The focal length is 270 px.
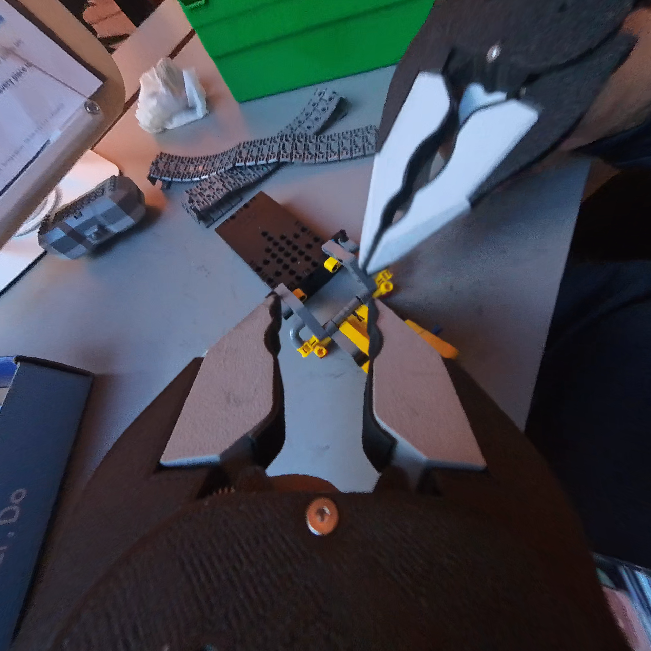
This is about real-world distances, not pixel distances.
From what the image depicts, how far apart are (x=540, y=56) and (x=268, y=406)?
17.4 centimetres

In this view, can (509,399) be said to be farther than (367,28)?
No

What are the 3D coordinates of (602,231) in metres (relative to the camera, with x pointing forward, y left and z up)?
(0.385, -0.390, 0.133)

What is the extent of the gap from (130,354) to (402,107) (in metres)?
0.276

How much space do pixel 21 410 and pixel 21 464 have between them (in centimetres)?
3.5

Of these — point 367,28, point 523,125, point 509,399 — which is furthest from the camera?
point 367,28

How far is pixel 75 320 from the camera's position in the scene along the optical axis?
0.275 metres

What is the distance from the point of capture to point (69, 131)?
264 mm

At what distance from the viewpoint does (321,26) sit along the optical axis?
27.9 centimetres

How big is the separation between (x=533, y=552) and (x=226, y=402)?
73 millimetres

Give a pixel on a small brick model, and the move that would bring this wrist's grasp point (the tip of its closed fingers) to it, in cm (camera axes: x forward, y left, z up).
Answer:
(338, 317), offset (3.5, -0.9, -0.9)

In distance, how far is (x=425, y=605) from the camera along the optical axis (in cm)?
4.0

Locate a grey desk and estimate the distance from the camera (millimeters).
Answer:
(141, 281), 275 millimeters

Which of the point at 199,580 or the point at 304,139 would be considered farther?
the point at 304,139

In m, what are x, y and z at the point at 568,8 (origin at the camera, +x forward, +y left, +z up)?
(0.108, -0.096, 0.125)

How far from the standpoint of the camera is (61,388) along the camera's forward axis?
21.3cm

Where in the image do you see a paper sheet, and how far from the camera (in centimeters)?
(42, 88), 25.9 centimeters

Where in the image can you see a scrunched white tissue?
[165,95]

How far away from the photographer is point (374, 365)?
9.0 centimetres

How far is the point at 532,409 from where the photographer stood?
0.609 ft

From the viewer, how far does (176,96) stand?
0.347 metres
